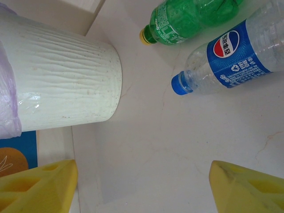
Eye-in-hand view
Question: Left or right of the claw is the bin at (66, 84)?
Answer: left

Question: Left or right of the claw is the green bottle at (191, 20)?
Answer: right

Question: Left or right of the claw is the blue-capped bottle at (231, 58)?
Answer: right

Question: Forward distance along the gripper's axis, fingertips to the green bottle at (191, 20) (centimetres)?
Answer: roughly 16.2 cm

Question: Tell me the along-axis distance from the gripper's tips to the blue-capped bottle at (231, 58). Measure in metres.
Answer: roughly 0.097 m

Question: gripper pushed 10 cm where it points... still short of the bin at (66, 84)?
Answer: yes

